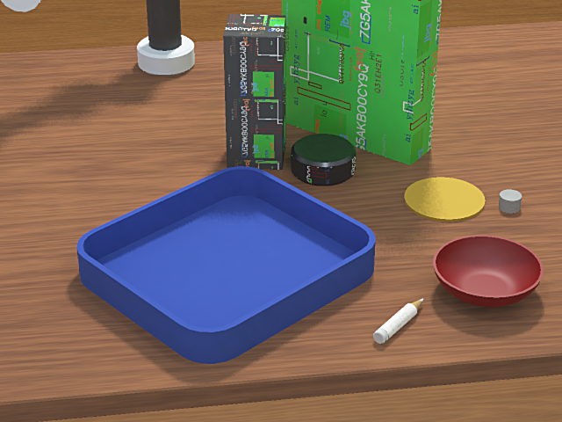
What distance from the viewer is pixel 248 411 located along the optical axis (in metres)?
2.554

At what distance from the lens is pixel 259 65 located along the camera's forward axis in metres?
1.562

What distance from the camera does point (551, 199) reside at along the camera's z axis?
5.180ft

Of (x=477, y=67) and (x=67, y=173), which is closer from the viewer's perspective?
(x=67, y=173)

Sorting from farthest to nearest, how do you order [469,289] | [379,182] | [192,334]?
[379,182]
[469,289]
[192,334]

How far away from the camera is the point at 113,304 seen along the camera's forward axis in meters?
1.383

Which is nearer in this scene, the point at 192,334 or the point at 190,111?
the point at 192,334

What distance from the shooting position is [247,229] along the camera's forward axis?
151.4 cm

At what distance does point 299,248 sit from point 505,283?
24.4 centimetres

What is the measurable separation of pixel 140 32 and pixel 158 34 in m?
2.329

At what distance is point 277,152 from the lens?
1.627 m

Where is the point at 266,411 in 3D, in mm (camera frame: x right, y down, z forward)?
(-30, 411, 2552)

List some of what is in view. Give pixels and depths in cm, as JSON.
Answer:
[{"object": "box", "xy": [255, 90], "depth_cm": 158.1}, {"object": "can", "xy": [323, 159], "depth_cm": 159.4}]

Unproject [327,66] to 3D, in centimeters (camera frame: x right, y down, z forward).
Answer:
(6.3, -19.2, 165.9)

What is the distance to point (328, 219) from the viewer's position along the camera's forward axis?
4.877 feet

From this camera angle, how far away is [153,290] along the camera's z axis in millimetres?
1407

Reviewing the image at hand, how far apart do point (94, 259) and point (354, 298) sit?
0.294 meters

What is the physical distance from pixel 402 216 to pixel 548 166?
23.7 centimetres
